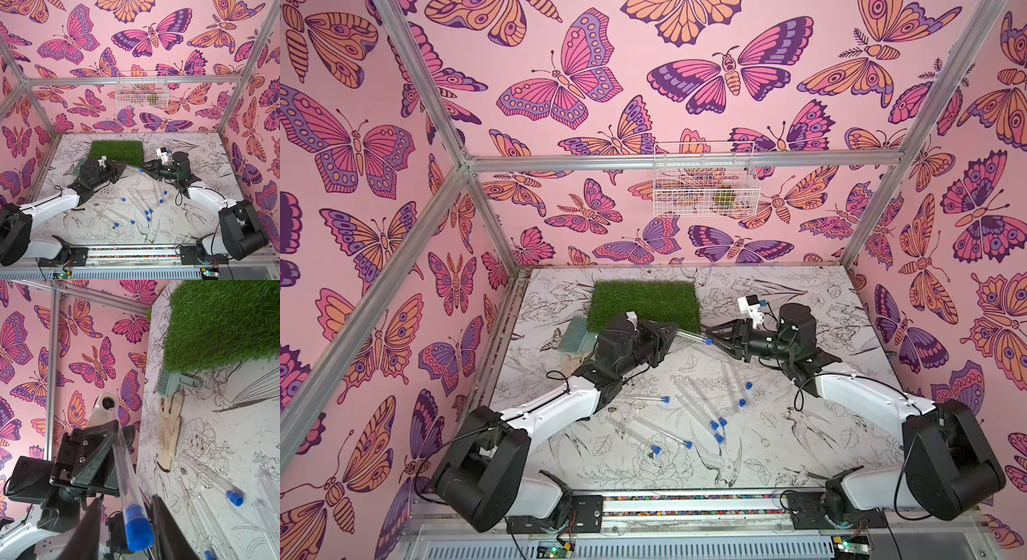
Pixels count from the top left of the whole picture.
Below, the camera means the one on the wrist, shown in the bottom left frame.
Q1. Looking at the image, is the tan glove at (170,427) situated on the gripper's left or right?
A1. right

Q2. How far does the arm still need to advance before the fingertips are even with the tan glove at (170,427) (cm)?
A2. 31.3

